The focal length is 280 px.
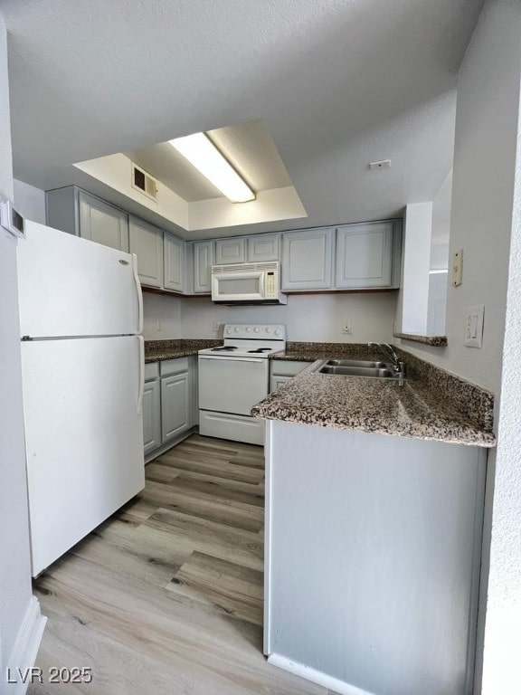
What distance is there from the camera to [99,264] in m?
1.54

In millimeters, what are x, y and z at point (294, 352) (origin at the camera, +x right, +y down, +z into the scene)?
(371, 54, 3107)

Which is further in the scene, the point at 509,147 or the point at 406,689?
the point at 406,689

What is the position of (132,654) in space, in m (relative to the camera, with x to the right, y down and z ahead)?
(-0.46, 1.11, 1.02)

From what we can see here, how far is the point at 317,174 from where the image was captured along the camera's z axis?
182 cm

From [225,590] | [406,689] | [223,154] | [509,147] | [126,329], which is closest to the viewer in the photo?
[509,147]

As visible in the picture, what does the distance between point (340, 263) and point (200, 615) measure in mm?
2662

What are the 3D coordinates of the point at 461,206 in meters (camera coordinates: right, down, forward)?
(0.71, -0.50, 1.00)

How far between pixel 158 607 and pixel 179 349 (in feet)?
7.93

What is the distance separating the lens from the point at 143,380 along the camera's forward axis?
192cm

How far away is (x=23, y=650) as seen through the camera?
976mm

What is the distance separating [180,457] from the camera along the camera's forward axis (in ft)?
8.32

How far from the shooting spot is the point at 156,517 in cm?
176

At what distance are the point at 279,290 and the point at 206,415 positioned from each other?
4.89 feet

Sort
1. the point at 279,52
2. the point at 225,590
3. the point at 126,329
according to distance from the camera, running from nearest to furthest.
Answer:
the point at 279,52 < the point at 225,590 < the point at 126,329

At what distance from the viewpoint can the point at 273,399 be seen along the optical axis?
39.4 inches

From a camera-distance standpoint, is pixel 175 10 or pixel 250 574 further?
pixel 250 574

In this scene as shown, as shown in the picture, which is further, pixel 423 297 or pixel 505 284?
pixel 423 297

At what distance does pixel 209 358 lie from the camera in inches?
114

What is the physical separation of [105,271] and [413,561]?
6.03 feet

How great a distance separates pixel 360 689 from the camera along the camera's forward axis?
91cm

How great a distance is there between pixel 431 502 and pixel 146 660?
44.6 inches

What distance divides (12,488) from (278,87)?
6.07 ft
